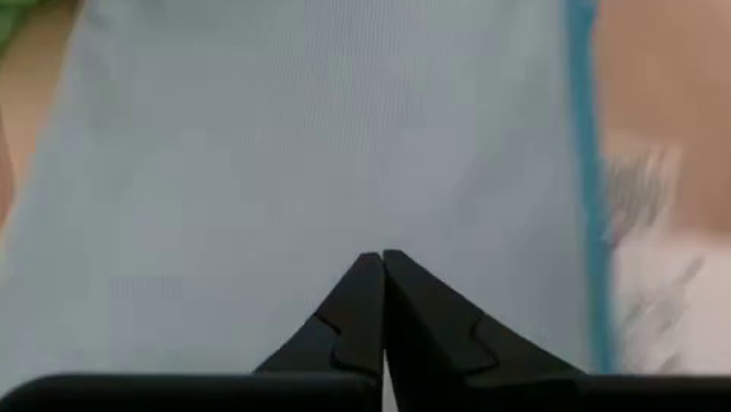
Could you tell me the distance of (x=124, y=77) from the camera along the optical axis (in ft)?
0.579

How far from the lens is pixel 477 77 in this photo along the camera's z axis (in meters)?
0.158

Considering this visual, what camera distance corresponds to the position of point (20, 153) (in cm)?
17.3

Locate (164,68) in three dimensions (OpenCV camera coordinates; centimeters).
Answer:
(-7.4, -5.1, 17.5)

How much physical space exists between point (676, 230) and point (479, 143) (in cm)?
5.7

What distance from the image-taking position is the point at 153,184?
16.2 cm

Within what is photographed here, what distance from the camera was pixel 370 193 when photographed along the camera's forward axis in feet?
0.497

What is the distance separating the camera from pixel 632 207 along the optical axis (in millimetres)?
141

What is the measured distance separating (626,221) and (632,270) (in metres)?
0.013

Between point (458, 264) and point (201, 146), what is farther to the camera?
point (201, 146)

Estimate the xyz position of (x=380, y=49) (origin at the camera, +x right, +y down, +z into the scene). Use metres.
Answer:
(0.005, -0.052, 0.165)

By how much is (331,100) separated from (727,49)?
11.9 centimetres

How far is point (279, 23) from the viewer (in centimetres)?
17.4

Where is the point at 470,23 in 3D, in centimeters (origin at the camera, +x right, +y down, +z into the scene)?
(3.4, -6.0, 16.4)

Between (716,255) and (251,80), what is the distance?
0.480 feet

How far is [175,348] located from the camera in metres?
0.146

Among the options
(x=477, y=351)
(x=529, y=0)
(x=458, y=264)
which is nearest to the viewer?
(x=477, y=351)

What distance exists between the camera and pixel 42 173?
0.556 feet

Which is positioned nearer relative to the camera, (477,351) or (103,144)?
(477,351)

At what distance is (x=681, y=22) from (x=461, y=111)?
0.234ft

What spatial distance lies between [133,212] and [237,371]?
0.064 metres

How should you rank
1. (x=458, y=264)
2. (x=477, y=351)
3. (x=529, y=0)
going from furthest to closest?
(x=529, y=0) > (x=458, y=264) > (x=477, y=351)
